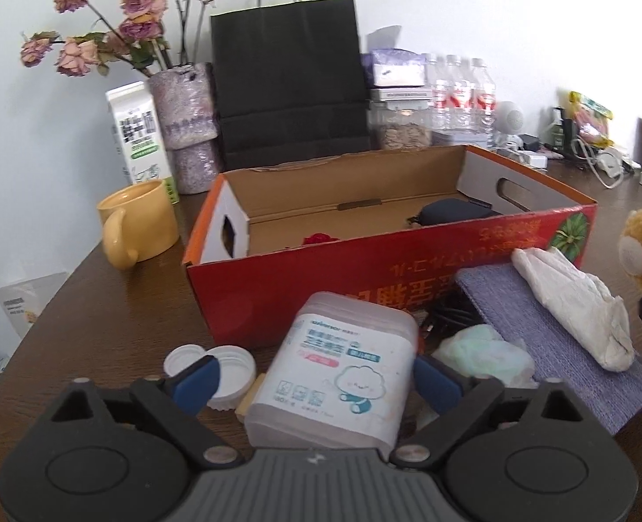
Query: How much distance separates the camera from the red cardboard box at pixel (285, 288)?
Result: 18.5cm.
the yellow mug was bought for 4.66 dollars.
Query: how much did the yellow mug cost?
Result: 4.66 dollars
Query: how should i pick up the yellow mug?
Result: by its handle, keeping it upright
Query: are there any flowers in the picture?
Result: yes, pink ones at the back
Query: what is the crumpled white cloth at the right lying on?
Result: a folded purple-grey cloth
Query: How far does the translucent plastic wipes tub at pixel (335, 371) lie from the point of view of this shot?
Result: 13.1cm.
